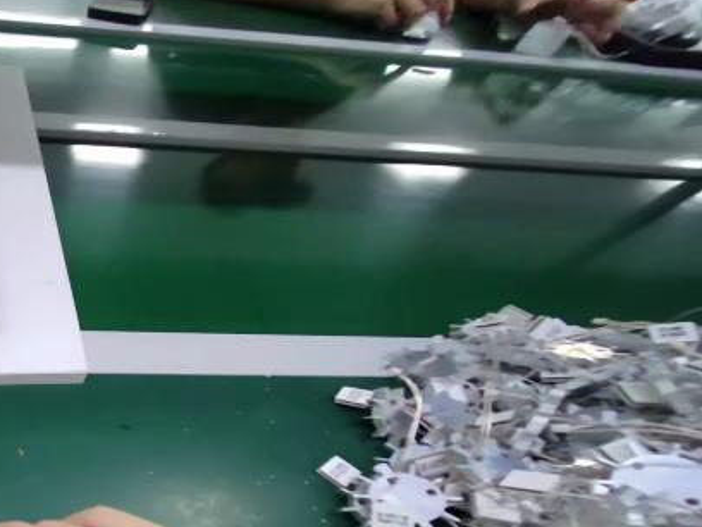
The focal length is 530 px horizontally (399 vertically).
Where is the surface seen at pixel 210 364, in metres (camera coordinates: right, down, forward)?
(-0.061, 0.066, 0.310)

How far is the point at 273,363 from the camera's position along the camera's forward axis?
0.334 meters

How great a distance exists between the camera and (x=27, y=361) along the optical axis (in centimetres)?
23.6

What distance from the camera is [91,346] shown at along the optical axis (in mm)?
283

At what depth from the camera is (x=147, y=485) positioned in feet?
0.735

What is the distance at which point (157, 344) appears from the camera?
12.11 inches

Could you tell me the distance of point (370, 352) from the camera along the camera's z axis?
37.6cm

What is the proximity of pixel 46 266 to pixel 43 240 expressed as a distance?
1.17 inches

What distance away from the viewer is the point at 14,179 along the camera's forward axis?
33.6cm

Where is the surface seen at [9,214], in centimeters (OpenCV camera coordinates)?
(-18.4, -5.6, 31.0)

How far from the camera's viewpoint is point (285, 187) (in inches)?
54.82

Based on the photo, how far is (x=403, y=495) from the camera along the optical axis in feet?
0.888

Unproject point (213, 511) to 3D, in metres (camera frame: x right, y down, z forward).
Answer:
(-0.043, 0.141, 0.231)
